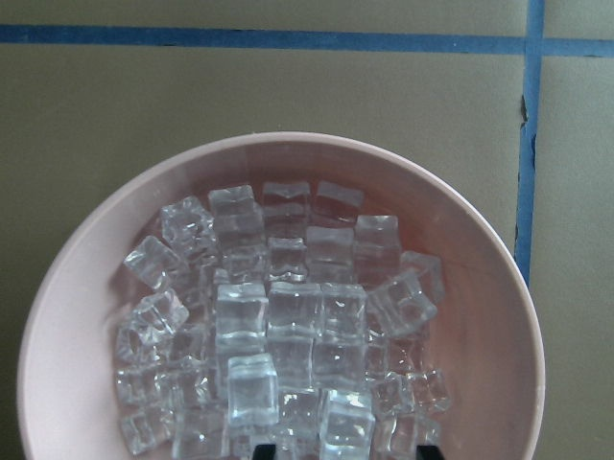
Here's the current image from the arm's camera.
Input: How do the surface at (72,314) and the surface at (556,227) compare, which is closer to the camera?
Output: The surface at (72,314) is closer.
Input: How far back from the lens is the surface at (534,65), in centimetres?
Output: The depth is 26.1 cm.
Input: What's the extra depth of the surface at (584,266) beyond the surface at (230,282), in centimetres?
Output: My estimate is 6.3 cm.
Input: Quick one: depth of the surface at (316,202), in centimetres?
Output: Estimated at 21.7 cm.
Input: Tell me the distance between the surface at (316,202) and the surface at (72,314). [centimetres]
Output: approx 11.7 cm
